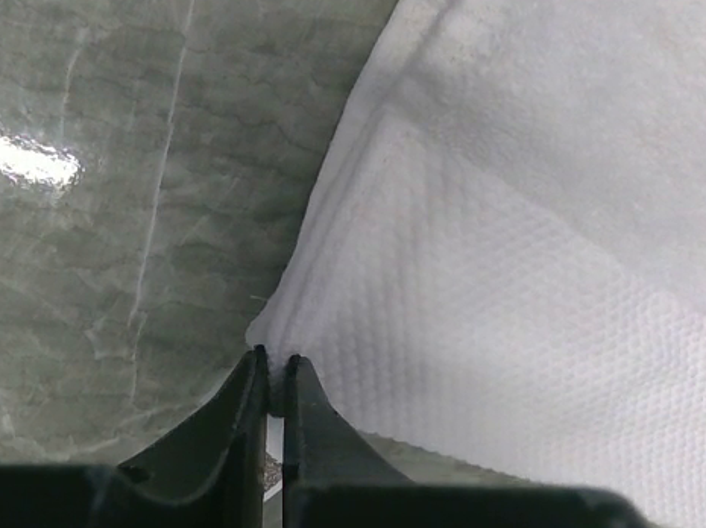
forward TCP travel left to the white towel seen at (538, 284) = 1.2 inches
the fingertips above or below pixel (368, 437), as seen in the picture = above
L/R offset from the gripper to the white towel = right: 2.9 inches
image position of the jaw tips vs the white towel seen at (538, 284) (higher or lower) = lower
